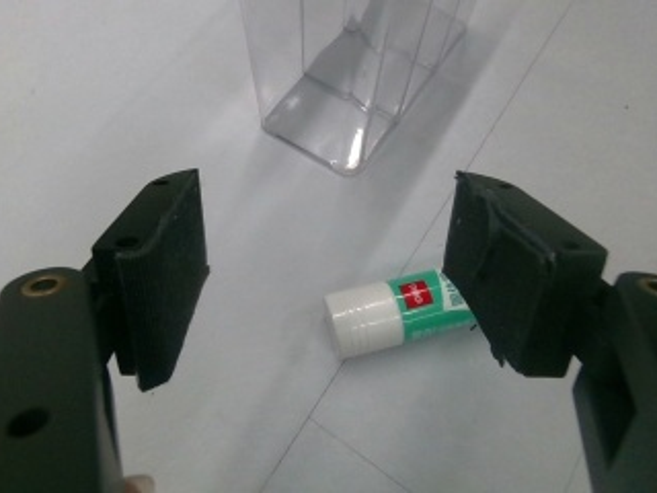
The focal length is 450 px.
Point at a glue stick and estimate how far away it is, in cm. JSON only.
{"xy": [399, 311], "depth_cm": 16.7}
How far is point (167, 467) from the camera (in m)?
0.170
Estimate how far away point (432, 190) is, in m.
0.213
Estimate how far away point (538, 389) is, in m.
0.176
